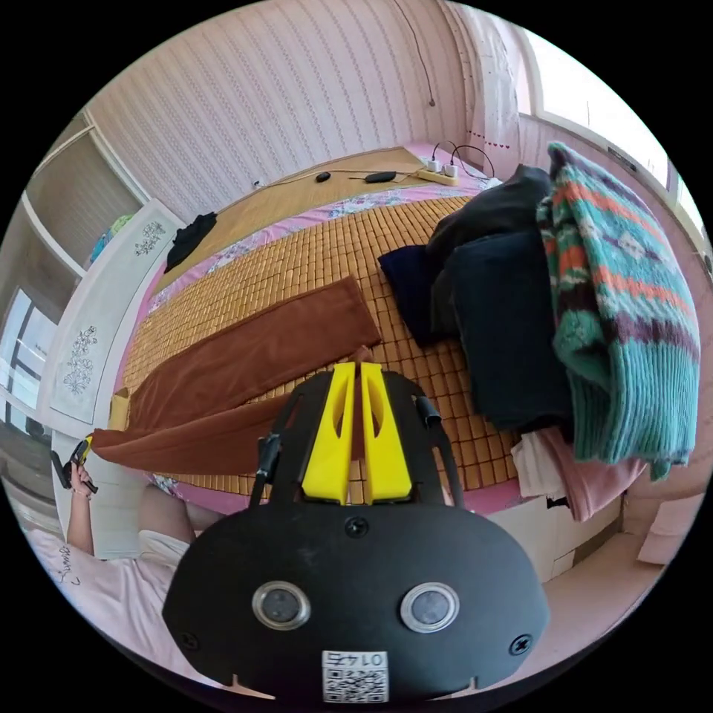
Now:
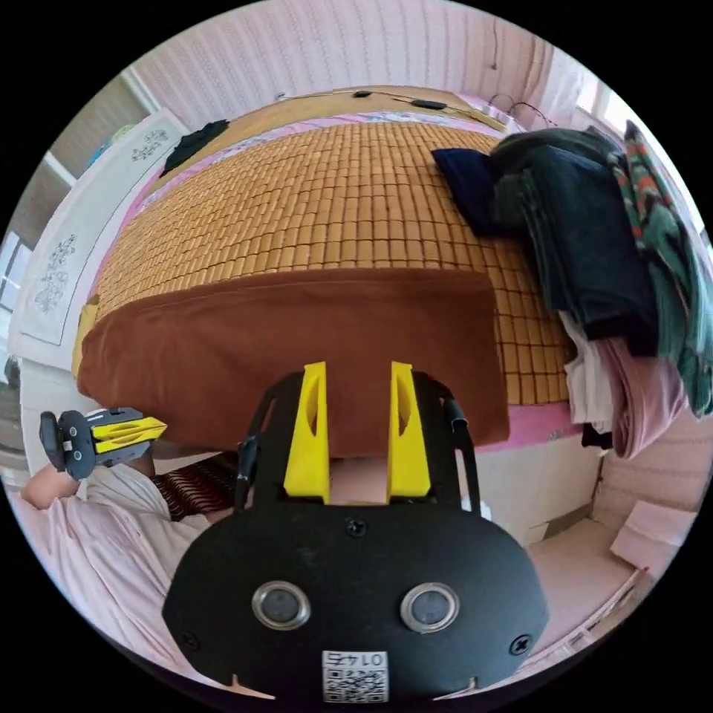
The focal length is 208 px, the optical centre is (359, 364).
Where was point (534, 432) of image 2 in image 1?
[488, 506]
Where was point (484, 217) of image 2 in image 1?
[424, 329]
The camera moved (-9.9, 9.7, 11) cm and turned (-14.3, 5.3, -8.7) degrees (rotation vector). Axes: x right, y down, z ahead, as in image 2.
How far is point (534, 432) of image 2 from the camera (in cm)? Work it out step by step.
Same point in image 1: (488, 506)
Lens distortion: too large to triangulate
Depth by eye ≈ 23.5 cm
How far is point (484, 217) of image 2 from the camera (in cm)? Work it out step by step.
Same point in image 1: (424, 329)
Lens distortion: too large to triangulate
Depth by eye ≈ 25.1 cm
